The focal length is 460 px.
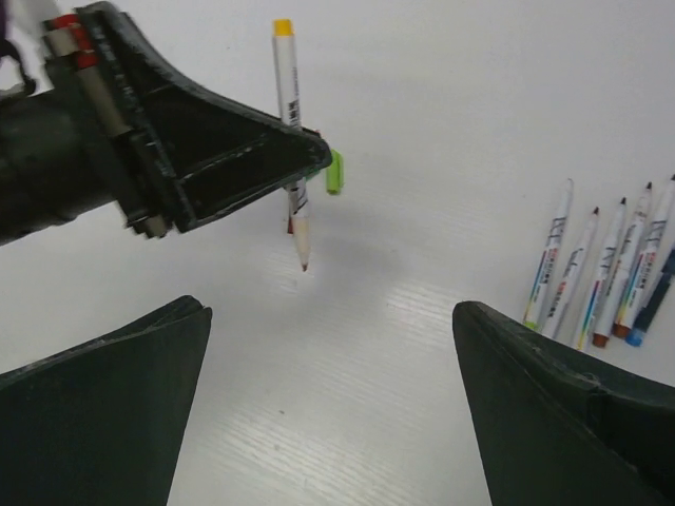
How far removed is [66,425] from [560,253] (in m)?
0.357

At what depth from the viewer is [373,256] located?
39.2 cm

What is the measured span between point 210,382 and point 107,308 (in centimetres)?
13.8

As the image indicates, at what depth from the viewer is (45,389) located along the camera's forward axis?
0.072m

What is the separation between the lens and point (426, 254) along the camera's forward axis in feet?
1.252

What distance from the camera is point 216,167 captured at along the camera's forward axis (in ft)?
0.713

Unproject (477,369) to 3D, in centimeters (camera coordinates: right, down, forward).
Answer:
(3.8, 3.2, 12.4)

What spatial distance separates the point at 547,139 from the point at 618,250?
107mm

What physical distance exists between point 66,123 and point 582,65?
0.400m

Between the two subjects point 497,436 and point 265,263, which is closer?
point 497,436

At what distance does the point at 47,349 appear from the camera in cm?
45.0

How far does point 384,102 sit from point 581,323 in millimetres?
256

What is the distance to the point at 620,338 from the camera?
0.328 meters

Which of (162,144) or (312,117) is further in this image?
(312,117)

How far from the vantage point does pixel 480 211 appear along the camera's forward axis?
0.380 m

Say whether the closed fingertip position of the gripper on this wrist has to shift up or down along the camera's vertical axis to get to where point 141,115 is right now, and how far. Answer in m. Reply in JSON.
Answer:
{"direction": "up", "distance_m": 0.076}

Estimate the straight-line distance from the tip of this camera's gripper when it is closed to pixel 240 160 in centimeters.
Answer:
10.5

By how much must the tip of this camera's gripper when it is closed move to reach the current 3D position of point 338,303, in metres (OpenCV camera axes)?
(0.003, 0.025, 0.240)

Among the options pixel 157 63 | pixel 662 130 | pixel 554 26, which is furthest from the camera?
pixel 554 26

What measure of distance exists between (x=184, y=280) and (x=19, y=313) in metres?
0.195

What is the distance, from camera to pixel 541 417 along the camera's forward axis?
0.284 feet

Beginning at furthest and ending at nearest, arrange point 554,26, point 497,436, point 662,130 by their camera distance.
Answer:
1. point 554,26
2. point 662,130
3. point 497,436

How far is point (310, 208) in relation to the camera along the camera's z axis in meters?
0.420

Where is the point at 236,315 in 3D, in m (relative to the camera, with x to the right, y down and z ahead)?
(-0.091, 0.056, 0.410)

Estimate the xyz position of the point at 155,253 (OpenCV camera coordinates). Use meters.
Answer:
(-0.180, 0.000, 0.449)

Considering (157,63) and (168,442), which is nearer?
(168,442)

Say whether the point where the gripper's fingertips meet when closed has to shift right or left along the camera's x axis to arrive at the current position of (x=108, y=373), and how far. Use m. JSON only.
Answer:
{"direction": "left", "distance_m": 0.040}
